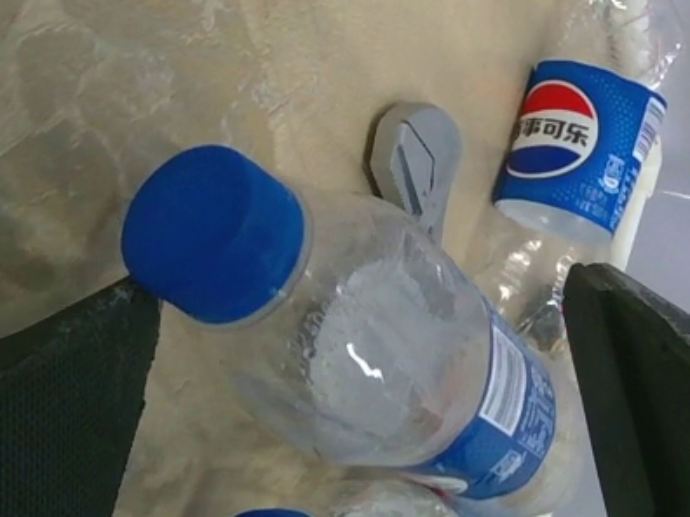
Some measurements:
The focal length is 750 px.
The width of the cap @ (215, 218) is 3 cm.
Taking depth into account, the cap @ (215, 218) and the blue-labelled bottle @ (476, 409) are 10 cm apart.
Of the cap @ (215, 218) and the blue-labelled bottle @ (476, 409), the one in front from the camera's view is the cap.
